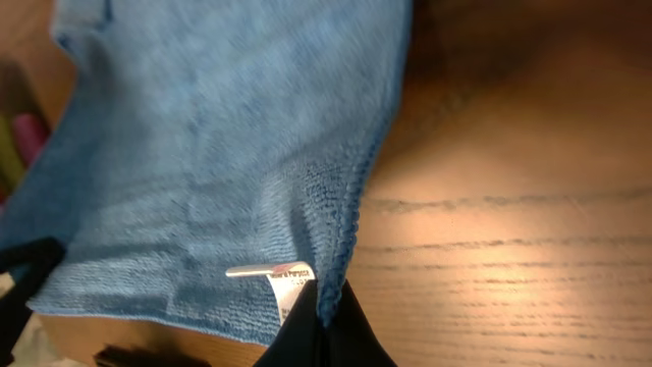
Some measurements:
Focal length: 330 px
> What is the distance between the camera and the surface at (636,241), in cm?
It's roughly 11.9 cm from the lens.
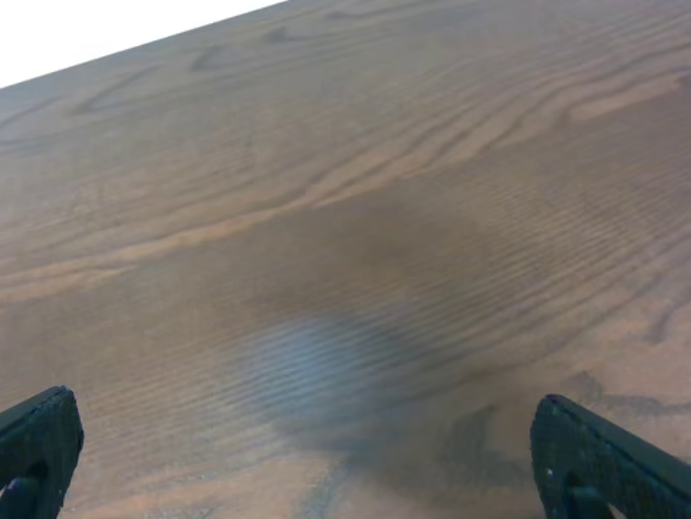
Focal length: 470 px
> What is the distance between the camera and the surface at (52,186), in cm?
It's roughly 40.1 cm from the lens.
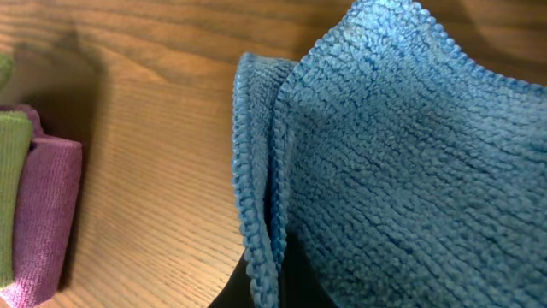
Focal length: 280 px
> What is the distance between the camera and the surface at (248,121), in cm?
It's roughly 10.0 cm from the lens.
